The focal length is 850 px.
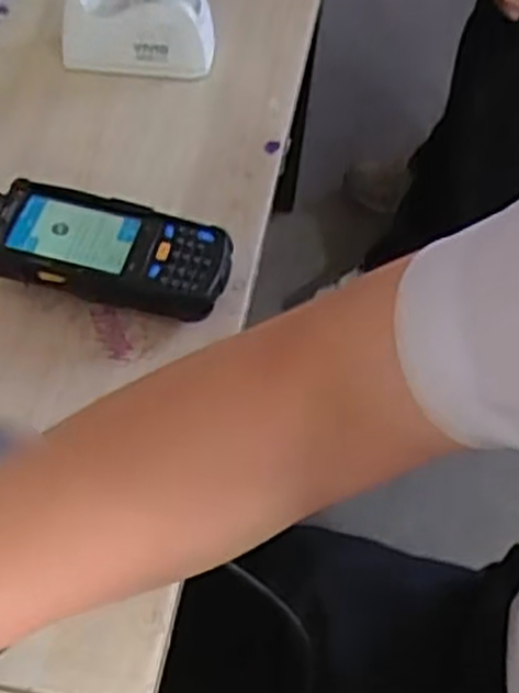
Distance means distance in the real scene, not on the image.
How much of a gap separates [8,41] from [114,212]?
24.7cm

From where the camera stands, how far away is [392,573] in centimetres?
60.8

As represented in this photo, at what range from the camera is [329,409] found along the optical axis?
0.35 meters

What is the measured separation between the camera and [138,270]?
532mm

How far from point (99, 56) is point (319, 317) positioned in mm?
424

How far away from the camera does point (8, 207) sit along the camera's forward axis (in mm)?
539

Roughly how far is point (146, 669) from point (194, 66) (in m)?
0.48

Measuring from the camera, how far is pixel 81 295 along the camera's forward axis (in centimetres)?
54.0

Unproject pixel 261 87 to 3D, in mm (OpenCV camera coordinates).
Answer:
(-2, -199, 703)

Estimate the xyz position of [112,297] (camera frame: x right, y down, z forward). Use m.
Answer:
(-0.093, -0.029, 0.532)

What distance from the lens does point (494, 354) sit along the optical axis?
0.31 m

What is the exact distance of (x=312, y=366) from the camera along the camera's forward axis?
1.138 ft

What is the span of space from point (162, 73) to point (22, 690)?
0.49 m

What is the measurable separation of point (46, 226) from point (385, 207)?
3.876 feet

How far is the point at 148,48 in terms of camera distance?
2.252ft

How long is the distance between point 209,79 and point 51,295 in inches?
10.04

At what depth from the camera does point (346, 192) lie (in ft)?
5.47

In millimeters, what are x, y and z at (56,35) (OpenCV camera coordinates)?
(-168, -248, 718)
